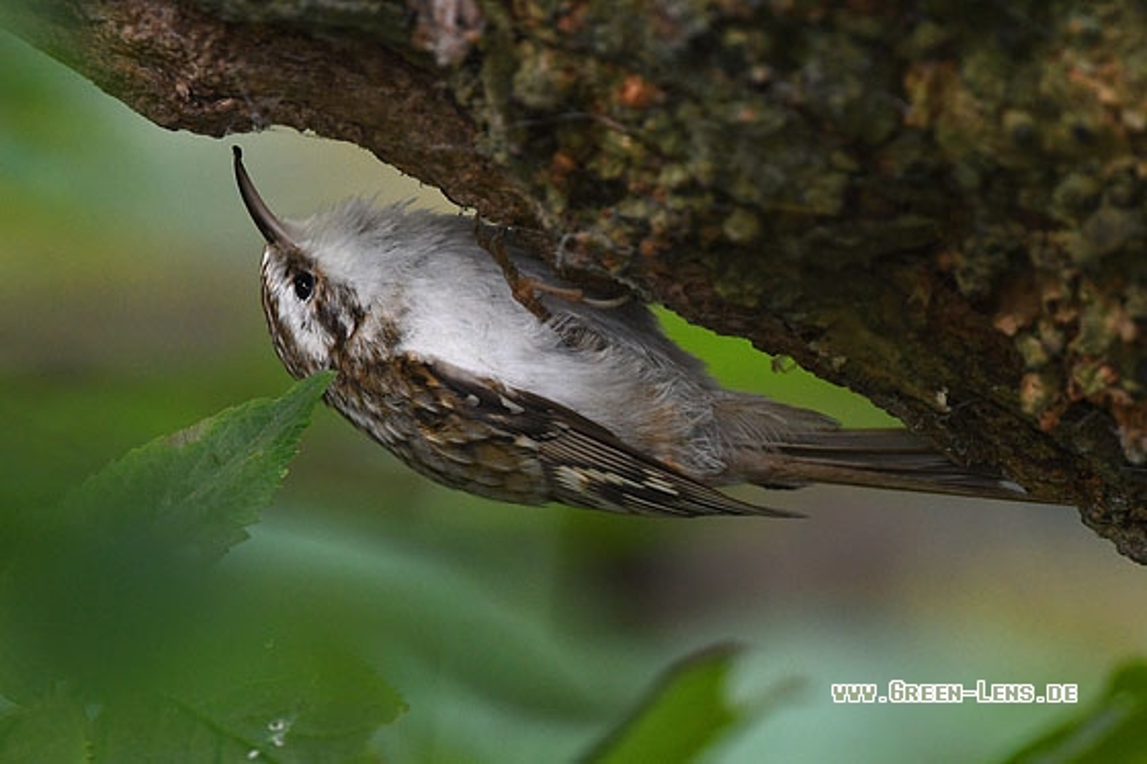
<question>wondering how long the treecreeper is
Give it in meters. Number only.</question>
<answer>0.120</answer>
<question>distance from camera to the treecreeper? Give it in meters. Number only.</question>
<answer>0.314</answer>
